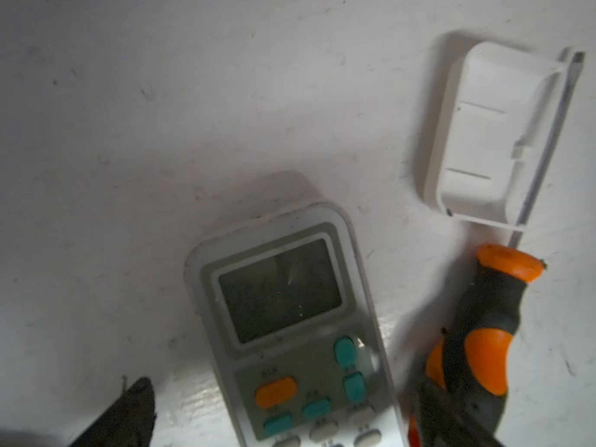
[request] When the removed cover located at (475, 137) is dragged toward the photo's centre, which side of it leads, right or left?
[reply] Left.
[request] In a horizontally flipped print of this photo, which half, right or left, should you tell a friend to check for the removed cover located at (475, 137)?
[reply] Left.
